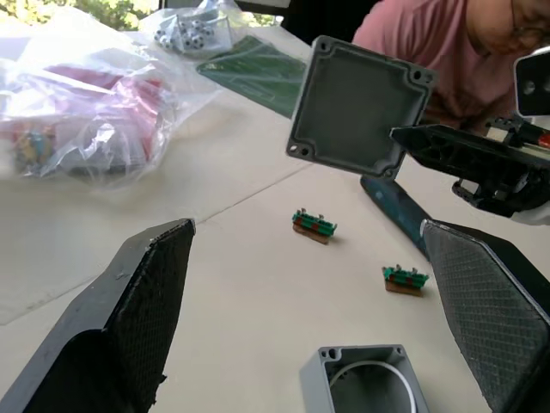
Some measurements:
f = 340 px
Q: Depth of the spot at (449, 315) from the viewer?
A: 9 cm
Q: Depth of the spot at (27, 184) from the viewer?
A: 29 cm
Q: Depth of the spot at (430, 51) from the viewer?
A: 78 cm
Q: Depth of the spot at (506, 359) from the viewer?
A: 6 cm
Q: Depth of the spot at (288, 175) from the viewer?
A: 42 cm
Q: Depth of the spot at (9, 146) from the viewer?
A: 27 cm
